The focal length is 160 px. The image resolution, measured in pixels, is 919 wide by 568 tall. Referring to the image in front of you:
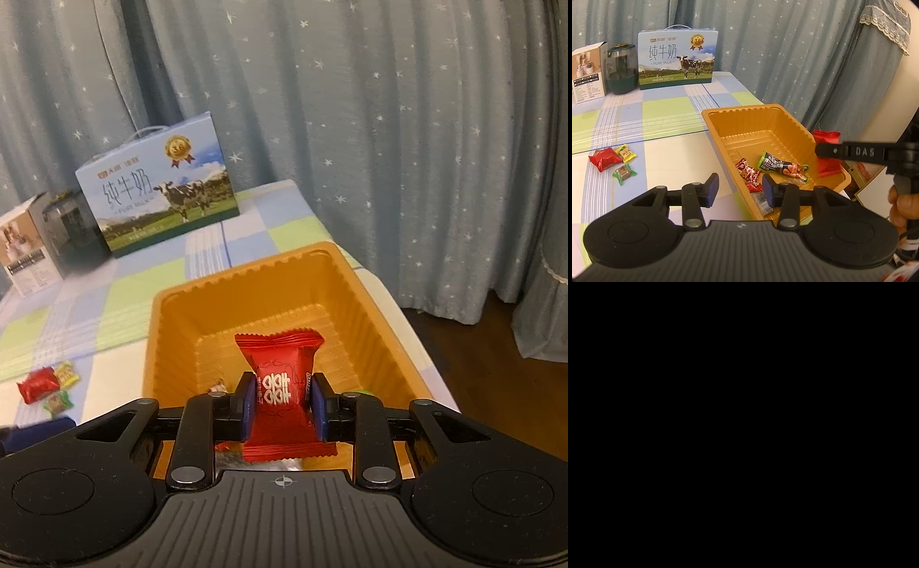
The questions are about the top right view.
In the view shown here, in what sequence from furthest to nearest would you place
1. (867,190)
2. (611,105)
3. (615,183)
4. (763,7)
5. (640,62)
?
1. (867,190)
2. (763,7)
3. (640,62)
4. (611,105)
5. (615,183)

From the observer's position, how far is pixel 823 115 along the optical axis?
128.8 centimetres

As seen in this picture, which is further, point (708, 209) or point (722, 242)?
point (708, 209)

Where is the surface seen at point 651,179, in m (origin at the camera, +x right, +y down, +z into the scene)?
(-0.163, 0.076, 0.254)

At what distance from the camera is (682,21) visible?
0.559 metres

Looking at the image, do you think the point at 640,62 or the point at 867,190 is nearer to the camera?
the point at 640,62

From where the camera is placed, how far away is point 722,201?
0.258 metres

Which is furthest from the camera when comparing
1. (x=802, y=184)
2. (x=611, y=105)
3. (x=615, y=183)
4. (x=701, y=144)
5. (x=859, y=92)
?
(x=859, y=92)

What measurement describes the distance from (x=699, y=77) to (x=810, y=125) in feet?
3.872

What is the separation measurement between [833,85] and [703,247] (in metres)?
1.456

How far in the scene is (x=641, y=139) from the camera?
0.314 m

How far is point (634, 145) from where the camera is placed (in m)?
0.299

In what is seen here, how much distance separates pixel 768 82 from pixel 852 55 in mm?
700

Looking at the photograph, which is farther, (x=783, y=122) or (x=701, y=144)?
(x=783, y=122)

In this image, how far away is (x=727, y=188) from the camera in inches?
10.99

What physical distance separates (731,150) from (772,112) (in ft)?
0.500

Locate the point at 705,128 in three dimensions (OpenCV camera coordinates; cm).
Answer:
(-8.8, -2.1, 38.8)

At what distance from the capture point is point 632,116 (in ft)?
1.187

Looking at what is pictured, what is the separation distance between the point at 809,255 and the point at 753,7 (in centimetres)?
88.1

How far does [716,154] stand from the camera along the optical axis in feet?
1.099

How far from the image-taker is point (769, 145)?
1.278ft

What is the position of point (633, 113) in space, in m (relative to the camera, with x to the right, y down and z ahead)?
(-0.296, -0.064, 0.370)

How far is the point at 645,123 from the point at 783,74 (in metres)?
0.968
